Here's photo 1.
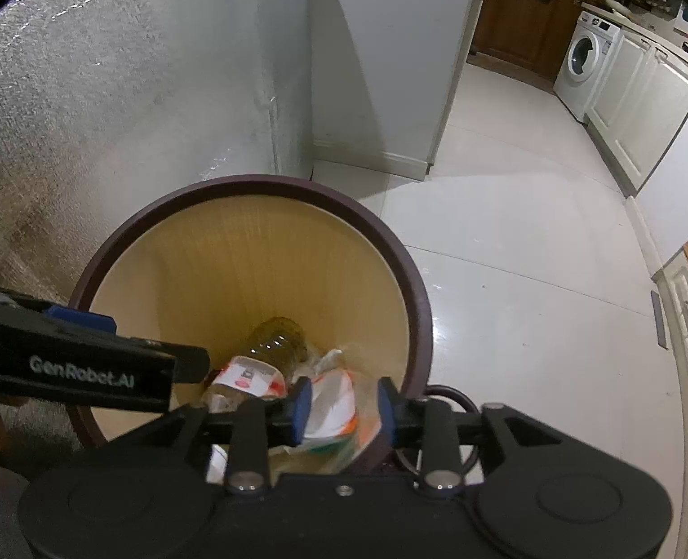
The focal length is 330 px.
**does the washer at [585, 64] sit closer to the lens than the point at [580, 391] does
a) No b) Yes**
a

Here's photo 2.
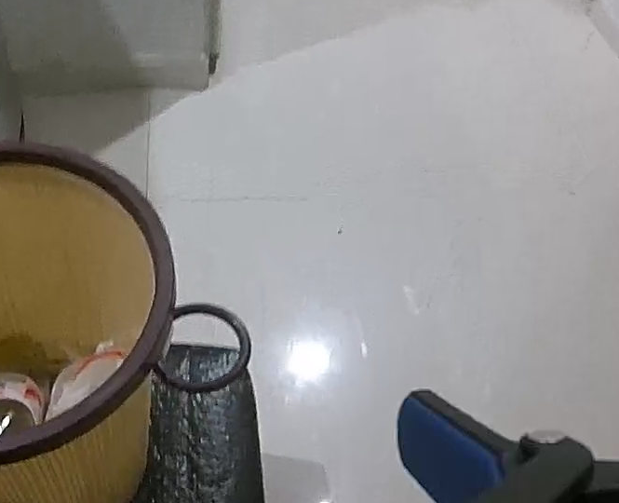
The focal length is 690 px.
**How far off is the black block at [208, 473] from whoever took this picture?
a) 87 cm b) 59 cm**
b

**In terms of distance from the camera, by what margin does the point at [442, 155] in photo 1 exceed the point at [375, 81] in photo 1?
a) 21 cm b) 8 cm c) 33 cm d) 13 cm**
c

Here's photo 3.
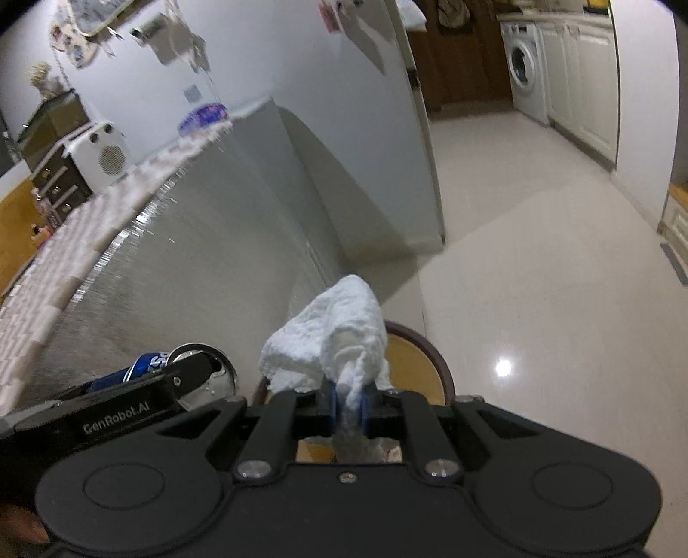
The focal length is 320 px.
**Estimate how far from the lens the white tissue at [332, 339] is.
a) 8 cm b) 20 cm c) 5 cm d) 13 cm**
d

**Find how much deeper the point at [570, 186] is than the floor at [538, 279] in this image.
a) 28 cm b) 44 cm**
a

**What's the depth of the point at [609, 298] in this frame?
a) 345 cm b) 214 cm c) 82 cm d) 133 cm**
c

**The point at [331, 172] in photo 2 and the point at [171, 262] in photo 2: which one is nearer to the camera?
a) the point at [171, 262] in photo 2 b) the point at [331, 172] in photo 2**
a

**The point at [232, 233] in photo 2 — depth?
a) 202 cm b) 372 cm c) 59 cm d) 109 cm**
d

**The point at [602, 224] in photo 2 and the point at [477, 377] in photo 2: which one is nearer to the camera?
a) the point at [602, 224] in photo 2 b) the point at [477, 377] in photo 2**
b

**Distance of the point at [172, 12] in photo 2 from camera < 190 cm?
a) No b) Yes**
b

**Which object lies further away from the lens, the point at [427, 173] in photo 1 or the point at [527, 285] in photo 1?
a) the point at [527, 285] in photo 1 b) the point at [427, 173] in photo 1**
b

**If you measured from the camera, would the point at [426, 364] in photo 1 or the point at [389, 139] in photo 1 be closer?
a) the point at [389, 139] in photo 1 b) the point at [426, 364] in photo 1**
b

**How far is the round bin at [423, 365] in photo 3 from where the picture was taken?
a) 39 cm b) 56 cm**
a

